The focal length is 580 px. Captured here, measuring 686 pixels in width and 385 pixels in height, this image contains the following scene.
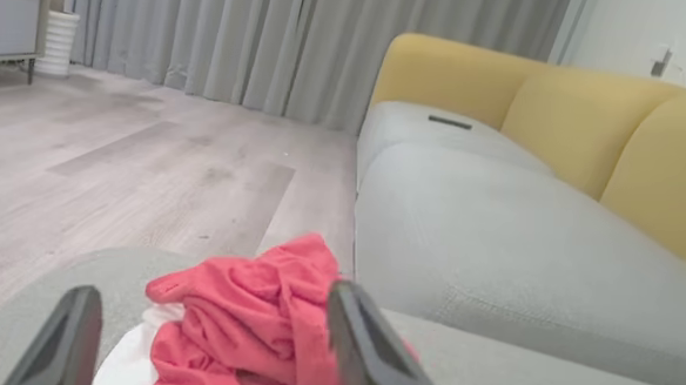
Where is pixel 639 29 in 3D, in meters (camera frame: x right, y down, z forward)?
(1.192, -0.659, 2.729)

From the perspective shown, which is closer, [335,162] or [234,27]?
[335,162]

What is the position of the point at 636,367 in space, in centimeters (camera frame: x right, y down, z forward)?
(34.4, 21.2, 75.0)

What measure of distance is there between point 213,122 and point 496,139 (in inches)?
61.65

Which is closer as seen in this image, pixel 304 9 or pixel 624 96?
pixel 624 96

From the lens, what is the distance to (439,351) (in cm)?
48.4

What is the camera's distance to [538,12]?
3.84 meters

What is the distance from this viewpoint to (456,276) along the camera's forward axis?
0.80 meters

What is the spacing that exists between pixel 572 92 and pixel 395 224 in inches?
55.90

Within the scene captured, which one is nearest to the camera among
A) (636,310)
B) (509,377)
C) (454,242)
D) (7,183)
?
(509,377)

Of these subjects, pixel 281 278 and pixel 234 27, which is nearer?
pixel 281 278

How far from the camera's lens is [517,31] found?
3.87 m

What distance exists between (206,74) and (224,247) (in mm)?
2638

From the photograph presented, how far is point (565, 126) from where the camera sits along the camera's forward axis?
2.19 meters

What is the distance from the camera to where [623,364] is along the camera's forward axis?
29.48 inches

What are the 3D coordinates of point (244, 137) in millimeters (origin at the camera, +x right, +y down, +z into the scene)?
(-500, -281, 2947)

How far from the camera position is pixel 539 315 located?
75.6 centimetres

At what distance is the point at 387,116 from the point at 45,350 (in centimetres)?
234.3

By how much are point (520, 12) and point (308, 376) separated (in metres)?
3.88

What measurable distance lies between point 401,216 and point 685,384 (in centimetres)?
49.1

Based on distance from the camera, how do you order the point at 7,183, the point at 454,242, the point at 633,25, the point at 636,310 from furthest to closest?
1. the point at 633,25
2. the point at 7,183
3. the point at 454,242
4. the point at 636,310

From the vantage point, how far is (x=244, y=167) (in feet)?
7.82

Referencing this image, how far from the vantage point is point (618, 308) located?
0.81 meters
